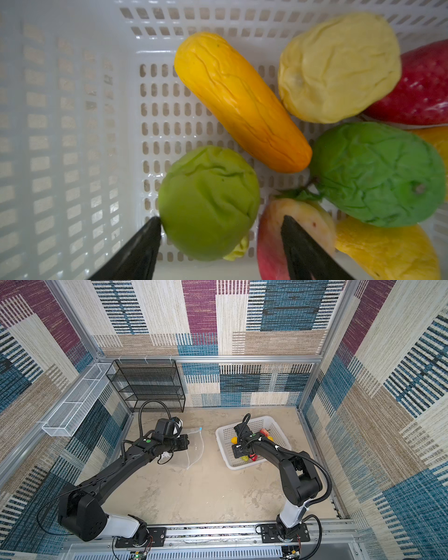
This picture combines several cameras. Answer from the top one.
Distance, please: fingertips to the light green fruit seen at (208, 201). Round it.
2cm
